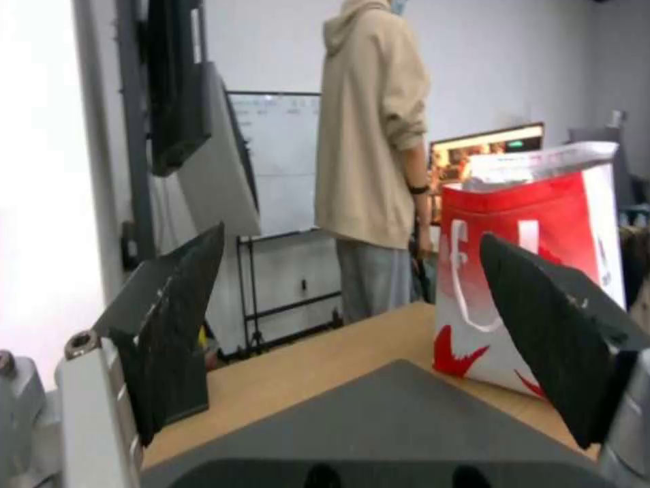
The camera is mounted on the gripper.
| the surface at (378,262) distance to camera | 1294 mm. |
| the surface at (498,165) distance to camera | 770 mm. |
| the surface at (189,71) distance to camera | 698 mm. |
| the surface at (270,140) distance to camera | 2869 mm. |
